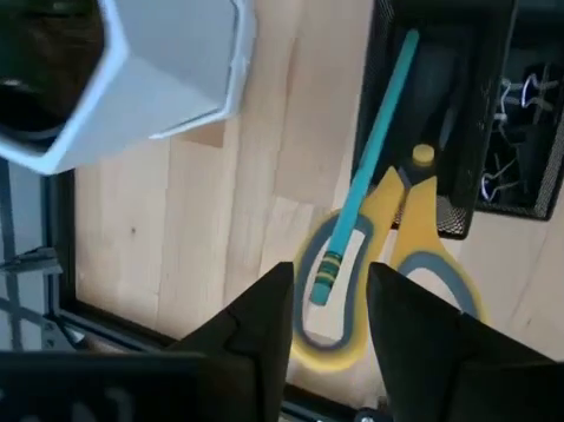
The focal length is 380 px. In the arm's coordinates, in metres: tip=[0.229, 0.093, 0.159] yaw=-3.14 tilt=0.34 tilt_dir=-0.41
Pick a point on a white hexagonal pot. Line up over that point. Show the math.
White hexagonal pot: at (139, 71)
Where the gripper would land: (357, 241)
Offset right in the image ≈ -0.095 m
Offset up in the image ≈ 0.068 m
Image right, in the arm's axes = (cos(yaw), sin(yaw)) = (cos(-3.14), sin(-3.14)) = (-1.000, -0.002)
Image up, in the arm's axes = (-sin(yaw), cos(yaw)) = (0.002, -1.000)
Move = offset right * image right + offset up * image up = -0.095 * (-1.000, -0.002) + 0.068 * (0.002, -1.000) = (0.095, -0.068) m
Goal = tip + move = (0.229, 0.093) + (0.095, -0.068) = (0.324, 0.025) m
Length of the move = sqrt(0.095^2 + (-0.068)^2) = 0.117 m
Already lined up (within 0.02 m)? 0.117 >= 0.02, so no
